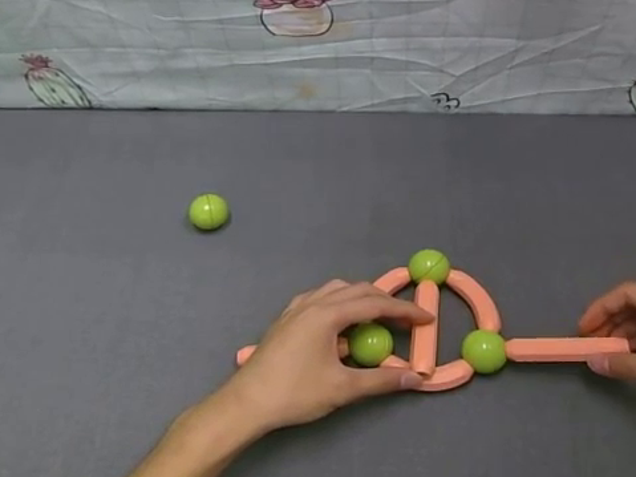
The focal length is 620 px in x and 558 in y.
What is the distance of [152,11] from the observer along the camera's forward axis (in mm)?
567

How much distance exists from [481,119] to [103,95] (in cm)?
41.1

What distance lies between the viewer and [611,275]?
52.9 cm

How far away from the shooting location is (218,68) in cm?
62.6

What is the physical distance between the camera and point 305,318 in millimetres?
445

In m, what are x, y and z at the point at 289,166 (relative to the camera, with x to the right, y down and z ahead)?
(-0.029, -0.082, 0.641)

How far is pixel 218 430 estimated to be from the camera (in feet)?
1.34

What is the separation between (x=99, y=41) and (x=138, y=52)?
0.124 feet

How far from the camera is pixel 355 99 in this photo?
65.0 cm

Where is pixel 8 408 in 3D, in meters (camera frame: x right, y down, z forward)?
(-0.234, 0.140, 0.527)

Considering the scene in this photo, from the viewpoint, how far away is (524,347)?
47.2cm

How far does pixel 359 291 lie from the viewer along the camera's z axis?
0.47 m

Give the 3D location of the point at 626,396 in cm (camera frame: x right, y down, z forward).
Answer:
(23.0, 12.9, 46.9)

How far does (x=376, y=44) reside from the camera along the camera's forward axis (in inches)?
22.93
